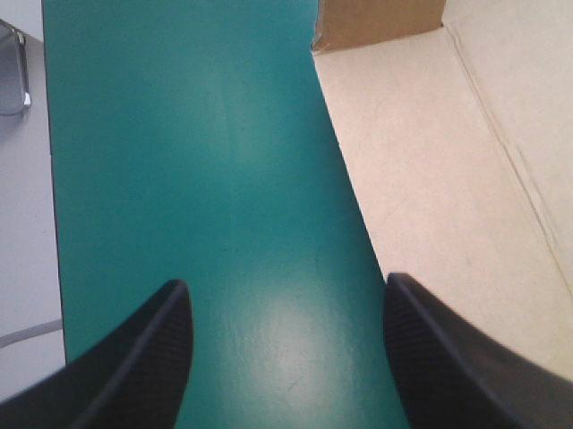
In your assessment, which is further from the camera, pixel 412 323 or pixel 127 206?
pixel 127 206

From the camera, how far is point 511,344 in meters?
0.259

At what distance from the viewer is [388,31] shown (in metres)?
0.311

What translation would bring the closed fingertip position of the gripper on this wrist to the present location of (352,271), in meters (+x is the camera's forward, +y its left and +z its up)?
(0.184, -0.046, -0.023)

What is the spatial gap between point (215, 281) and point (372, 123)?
0.168 meters

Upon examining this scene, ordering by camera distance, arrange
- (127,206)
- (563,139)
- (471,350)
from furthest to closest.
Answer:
(127,206), (563,139), (471,350)

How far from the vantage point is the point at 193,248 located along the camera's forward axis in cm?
35.7

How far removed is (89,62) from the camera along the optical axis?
0.443 metres

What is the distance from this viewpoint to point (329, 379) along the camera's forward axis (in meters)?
0.297

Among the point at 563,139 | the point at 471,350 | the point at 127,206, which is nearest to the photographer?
the point at 471,350

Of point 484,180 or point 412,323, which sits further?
point 484,180

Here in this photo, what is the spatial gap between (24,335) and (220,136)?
256 millimetres

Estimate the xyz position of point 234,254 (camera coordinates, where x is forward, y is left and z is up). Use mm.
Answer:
(342, 38, -48)

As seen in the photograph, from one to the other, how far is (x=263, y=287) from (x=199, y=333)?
6.5 cm

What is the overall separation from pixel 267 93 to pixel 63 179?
0.220m

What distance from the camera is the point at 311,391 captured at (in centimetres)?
30.1

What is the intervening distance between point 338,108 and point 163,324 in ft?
0.801

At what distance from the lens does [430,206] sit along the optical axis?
0.957 ft

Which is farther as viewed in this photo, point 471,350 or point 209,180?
point 209,180

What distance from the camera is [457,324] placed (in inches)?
3.50

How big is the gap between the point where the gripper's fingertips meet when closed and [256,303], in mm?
214

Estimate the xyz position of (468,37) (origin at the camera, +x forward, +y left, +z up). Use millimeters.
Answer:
(306, -127, 107)

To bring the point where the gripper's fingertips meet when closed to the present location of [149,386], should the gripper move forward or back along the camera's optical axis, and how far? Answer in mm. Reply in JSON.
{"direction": "back", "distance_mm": 33}

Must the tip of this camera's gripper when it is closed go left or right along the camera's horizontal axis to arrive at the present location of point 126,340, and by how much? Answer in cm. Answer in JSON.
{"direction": "left", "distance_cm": 3.2}

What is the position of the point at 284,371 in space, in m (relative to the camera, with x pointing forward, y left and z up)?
(0.310, -0.001, -0.125)

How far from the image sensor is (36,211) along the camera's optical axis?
429 millimetres

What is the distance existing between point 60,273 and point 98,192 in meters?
0.079
